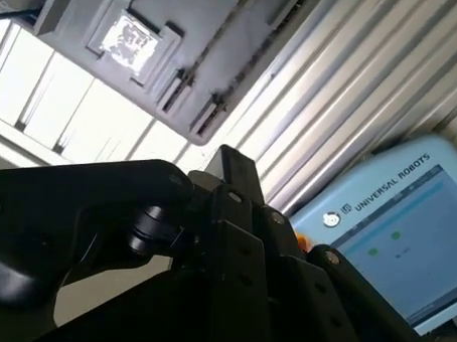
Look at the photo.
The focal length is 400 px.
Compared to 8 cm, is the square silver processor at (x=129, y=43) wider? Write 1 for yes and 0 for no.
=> 0
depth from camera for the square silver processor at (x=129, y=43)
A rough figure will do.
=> 32 cm
